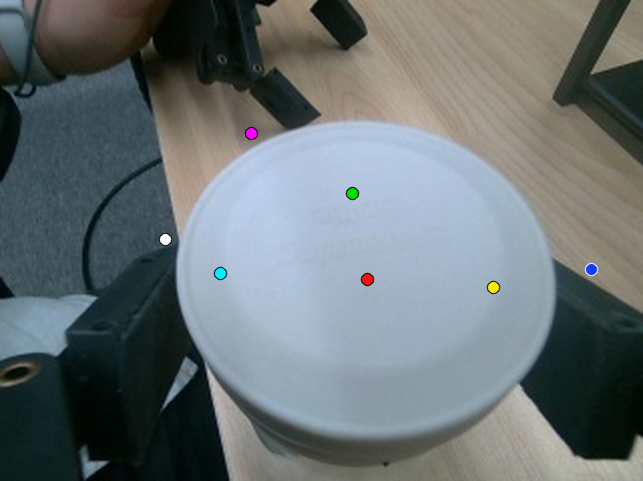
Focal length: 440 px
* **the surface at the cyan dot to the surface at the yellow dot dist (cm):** 4.3
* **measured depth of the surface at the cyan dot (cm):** 7.0
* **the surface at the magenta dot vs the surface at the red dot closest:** surface at the red dot
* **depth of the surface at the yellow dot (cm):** 7.0
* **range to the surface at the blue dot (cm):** 21.9
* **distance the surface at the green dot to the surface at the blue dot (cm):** 18.9
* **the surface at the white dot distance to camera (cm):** 89.1
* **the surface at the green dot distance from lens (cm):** 8.0
